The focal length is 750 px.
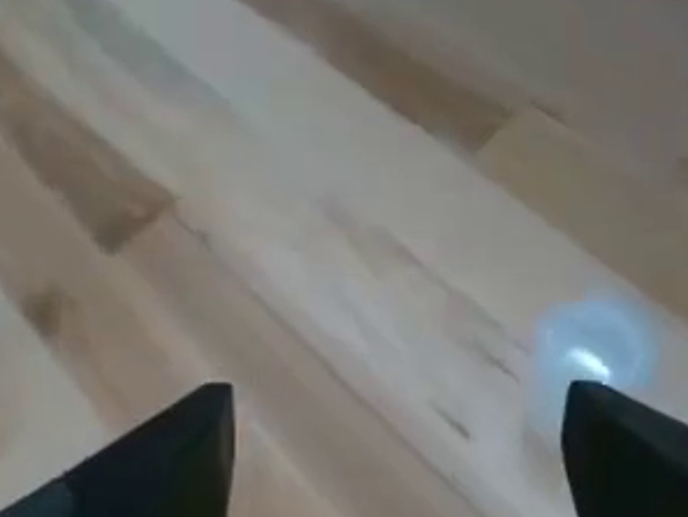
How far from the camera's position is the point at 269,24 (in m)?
0.377

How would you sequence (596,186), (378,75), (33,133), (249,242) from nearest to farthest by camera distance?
1. (596,186)
2. (249,242)
3. (378,75)
4. (33,133)

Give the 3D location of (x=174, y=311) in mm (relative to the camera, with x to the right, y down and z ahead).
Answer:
(-70, 22, 311)

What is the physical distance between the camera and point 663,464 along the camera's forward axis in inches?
3.11

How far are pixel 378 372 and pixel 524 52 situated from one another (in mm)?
159

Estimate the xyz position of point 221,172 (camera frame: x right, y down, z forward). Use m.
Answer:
(-0.055, -0.038, 0.340)

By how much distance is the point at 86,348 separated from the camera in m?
0.311

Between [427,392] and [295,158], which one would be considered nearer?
[427,392]

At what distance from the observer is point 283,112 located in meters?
0.349

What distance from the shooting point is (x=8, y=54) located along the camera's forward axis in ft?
1.338

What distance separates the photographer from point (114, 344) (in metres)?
0.309

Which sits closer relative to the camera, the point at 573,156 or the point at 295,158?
the point at 573,156

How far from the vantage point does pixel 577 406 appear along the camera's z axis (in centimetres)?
10.1

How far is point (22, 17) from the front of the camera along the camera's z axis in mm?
420

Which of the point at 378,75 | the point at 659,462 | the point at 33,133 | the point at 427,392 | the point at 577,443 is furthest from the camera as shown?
the point at 33,133

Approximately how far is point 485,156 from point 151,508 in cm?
26.6

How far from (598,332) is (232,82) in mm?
226

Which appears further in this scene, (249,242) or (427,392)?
(249,242)

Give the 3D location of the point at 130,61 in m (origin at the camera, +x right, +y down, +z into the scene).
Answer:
(-0.109, -0.100, 0.385)

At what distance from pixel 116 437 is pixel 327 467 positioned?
8.6cm

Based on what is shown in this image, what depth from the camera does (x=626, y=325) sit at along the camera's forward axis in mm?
207

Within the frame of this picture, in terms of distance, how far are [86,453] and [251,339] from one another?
0.078 metres

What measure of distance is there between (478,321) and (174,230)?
0.138m
